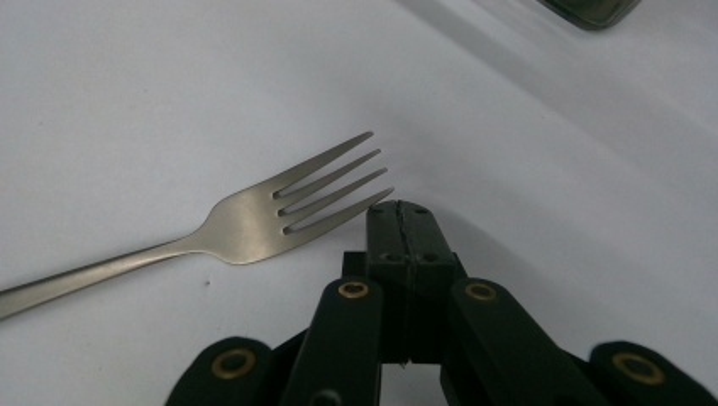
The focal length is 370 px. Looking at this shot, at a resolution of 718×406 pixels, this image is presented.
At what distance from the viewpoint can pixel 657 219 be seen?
11.3 centimetres

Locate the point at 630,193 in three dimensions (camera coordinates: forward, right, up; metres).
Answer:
(0.115, 0.086, 0.003)

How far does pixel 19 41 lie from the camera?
0.420 feet

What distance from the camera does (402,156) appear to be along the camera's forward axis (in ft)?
0.390

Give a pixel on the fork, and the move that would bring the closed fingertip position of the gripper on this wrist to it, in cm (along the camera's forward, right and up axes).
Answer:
(254, 227), offset (0.4, -4.2, -0.1)

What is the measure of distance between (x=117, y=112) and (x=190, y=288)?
0.065m

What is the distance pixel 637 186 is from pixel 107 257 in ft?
0.556

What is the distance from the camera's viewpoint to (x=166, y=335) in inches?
4.43

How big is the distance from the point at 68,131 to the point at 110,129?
15mm

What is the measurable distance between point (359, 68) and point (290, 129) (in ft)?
0.102

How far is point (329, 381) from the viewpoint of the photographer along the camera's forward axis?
0.049 m

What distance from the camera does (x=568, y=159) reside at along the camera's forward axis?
117 millimetres

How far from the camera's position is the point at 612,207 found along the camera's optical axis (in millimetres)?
114

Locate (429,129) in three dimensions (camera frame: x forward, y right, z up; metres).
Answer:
(0.120, 0.023, 0.024)

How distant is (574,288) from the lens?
4.36 inches
